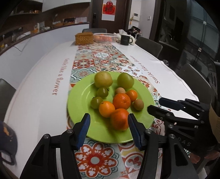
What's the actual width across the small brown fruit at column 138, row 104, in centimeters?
2.6 cm

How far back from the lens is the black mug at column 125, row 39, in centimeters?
65.0 cm

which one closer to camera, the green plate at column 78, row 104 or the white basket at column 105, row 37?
The green plate

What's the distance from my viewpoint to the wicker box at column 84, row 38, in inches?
22.9 in

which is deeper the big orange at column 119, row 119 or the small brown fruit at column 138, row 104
The small brown fruit

